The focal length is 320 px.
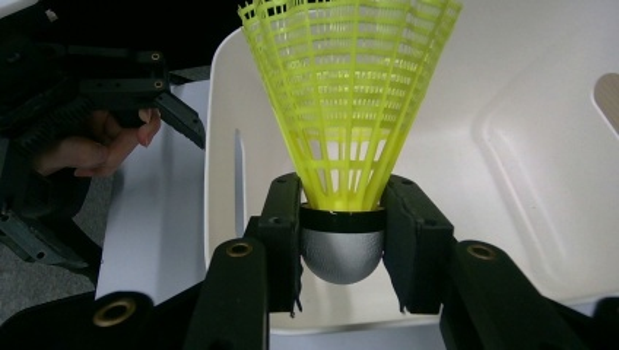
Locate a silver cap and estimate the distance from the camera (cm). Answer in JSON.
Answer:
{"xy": [340, 253], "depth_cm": 8.8}

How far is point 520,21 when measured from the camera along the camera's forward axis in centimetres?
22.5

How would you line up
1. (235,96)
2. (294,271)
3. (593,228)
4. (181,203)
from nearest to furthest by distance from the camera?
(294,271) < (235,96) < (593,228) < (181,203)

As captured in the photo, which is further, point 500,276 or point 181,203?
point 181,203

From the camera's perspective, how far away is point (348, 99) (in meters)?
0.079

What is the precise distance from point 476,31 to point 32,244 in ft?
0.993

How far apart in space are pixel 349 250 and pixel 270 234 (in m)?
0.026

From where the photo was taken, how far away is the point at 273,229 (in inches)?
2.86

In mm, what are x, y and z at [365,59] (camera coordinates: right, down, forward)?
(14, -28, 76)

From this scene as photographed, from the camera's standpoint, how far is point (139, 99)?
204mm

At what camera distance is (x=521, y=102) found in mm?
273

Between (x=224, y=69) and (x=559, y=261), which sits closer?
(x=224, y=69)

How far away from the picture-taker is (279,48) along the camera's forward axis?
78mm

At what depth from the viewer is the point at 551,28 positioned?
0.744ft

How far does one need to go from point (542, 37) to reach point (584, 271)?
17.8cm

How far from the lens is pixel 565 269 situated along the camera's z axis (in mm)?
244

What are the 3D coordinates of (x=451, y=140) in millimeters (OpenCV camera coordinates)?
(140, -34, 311)

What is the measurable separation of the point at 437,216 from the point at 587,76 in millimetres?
234
